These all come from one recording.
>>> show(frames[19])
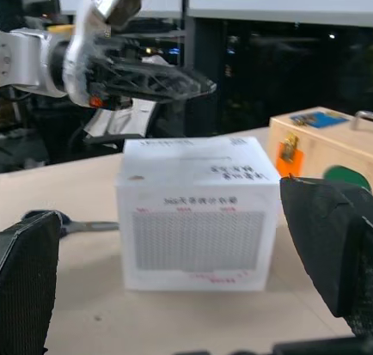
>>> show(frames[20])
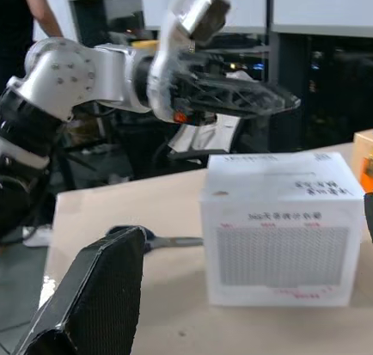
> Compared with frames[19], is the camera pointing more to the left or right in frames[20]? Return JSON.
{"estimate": "left"}
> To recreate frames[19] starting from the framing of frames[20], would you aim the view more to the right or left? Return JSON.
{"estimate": "right"}
